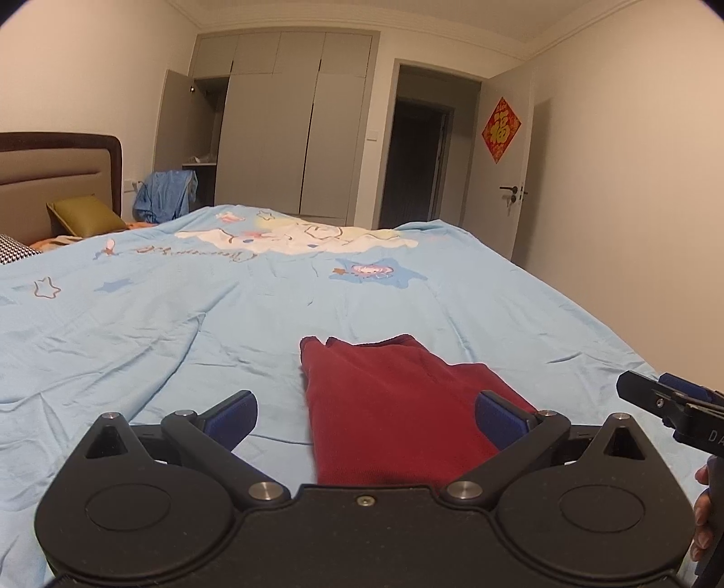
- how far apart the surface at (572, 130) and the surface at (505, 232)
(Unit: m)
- 0.97 m
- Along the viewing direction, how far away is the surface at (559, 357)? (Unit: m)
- 0.54 m
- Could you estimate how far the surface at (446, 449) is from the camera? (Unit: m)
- 0.27 m
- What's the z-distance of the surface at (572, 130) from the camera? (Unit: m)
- 1.86 m
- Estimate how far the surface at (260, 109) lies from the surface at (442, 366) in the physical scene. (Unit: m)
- 3.02 m
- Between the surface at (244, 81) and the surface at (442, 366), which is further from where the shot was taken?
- the surface at (244, 81)
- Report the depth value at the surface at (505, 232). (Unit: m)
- 2.28 m
